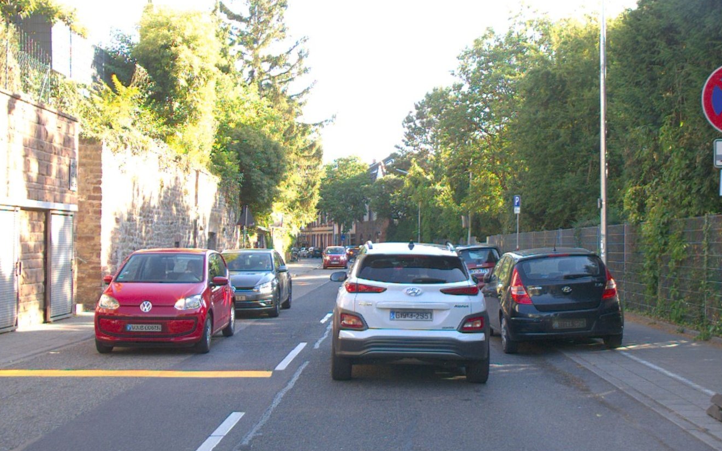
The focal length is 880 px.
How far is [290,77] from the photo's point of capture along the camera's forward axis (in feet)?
218

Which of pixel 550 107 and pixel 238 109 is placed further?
pixel 238 109

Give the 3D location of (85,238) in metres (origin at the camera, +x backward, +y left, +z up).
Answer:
(-19.90, 6.22, -0.28)

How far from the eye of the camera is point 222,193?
111 feet

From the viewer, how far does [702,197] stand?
48.7 ft

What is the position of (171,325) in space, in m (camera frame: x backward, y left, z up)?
(-12.23, 2.64, -1.33)

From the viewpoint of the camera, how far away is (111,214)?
2041cm

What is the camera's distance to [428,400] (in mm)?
8768

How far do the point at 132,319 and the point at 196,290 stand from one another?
3.25 ft

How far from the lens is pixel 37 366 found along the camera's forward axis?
1116 centimetres

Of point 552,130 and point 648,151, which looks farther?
point 552,130

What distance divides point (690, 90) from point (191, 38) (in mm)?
14554

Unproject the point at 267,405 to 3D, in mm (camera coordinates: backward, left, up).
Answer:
(-8360, 896, -1634)

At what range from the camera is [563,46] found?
2858cm

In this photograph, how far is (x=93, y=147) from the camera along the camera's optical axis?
1999 centimetres

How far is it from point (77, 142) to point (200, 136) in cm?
1374

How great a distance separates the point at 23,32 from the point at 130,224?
4.85m

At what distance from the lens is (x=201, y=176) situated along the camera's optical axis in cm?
2903

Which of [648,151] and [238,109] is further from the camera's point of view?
[238,109]

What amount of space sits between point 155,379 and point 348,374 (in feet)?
7.12

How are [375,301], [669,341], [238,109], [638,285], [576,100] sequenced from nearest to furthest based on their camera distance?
[375,301]
[669,341]
[638,285]
[576,100]
[238,109]

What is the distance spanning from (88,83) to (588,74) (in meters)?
14.4

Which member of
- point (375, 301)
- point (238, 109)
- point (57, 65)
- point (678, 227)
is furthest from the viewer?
point (238, 109)
